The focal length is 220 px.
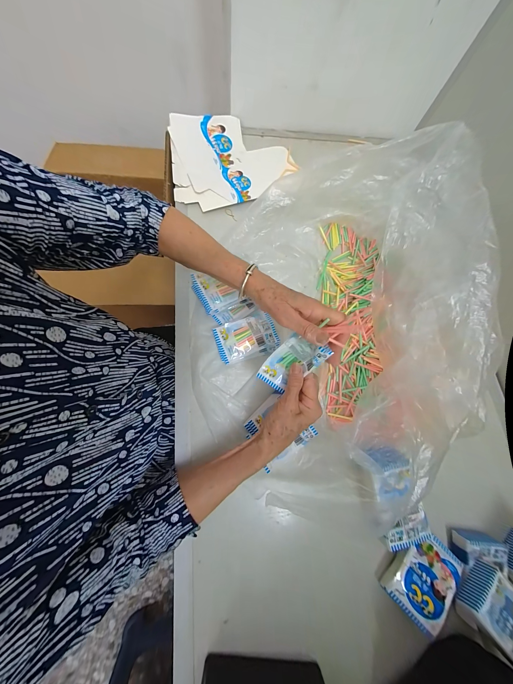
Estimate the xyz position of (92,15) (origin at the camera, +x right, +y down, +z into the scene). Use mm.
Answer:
(-383, -763, 513)

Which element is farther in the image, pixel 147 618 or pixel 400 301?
pixel 147 618

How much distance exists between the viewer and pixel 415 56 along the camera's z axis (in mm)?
514

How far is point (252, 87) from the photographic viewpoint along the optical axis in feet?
1.76

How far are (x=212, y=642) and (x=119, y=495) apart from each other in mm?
237

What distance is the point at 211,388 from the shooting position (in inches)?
14.87

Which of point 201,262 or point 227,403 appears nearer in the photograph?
point 201,262

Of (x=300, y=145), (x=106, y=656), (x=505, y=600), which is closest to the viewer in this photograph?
(x=505, y=600)

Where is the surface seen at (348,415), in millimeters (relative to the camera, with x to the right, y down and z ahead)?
(163, 130, 388)

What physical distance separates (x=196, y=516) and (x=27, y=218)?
350 millimetres

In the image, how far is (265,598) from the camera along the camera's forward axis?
31.4 cm

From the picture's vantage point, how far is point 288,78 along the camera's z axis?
0.51 m

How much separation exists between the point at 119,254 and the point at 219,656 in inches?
21.48

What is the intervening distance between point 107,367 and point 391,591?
486mm

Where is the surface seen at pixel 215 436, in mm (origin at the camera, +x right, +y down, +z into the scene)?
(-66, 153, 355)

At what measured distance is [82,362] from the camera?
0.747 feet

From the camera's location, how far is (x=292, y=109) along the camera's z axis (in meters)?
0.56

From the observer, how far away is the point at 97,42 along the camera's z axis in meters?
0.55

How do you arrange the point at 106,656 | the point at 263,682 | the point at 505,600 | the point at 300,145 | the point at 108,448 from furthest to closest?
1. the point at 106,656
2. the point at 300,145
3. the point at 505,600
4. the point at 263,682
5. the point at 108,448

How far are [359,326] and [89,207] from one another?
43.7 centimetres

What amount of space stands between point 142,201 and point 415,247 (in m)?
0.39

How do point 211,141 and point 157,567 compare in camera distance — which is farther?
point 157,567

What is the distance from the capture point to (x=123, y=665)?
664 mm
